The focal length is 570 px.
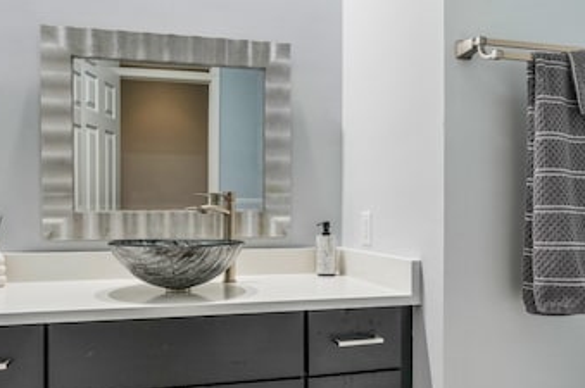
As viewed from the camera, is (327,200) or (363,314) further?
(327,200)

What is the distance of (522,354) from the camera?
1.64 meters

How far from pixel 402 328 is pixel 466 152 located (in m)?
0.54

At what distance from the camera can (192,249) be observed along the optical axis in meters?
1.53

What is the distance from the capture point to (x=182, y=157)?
206cm

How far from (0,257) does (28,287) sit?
5.0 inches

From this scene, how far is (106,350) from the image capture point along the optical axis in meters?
1.41

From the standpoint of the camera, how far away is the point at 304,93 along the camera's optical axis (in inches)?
87.4

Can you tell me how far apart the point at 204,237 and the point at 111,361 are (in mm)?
743

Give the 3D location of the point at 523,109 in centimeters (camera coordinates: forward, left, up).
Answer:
(166, -65, 24)

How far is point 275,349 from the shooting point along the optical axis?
154 cm

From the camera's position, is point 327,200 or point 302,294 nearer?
point 302,294

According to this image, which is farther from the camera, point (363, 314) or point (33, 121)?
point (33, 121)

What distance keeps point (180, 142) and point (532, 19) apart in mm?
1198

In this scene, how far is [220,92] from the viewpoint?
2.12 meters

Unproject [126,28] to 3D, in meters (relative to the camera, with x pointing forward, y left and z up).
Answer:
(2.03, 0.60, 0.60)

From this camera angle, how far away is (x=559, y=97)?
1551 mm

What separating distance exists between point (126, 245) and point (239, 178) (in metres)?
0.63

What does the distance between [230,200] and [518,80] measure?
3.29ft

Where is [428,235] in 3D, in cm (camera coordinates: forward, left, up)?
(163, -38, -12)

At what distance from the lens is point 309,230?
2.20 meters
